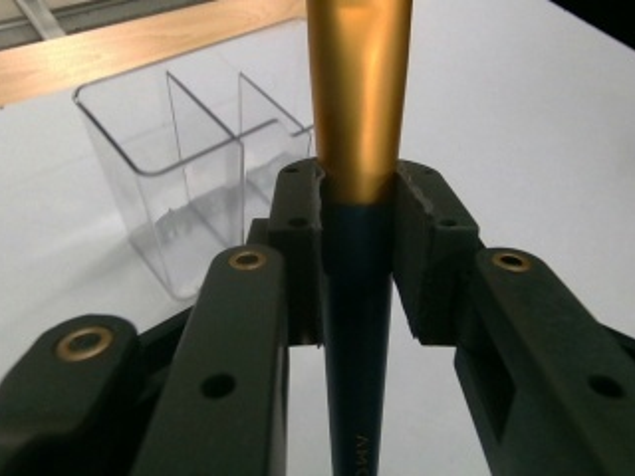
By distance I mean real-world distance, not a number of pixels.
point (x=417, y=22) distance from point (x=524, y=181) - 232 mm.
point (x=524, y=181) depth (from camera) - 337 mm.
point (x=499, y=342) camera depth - 67 mm.
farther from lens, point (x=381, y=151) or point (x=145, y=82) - Point (x=145, y=82).
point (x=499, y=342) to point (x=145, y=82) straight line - 192 mm.
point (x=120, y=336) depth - 64 mm.
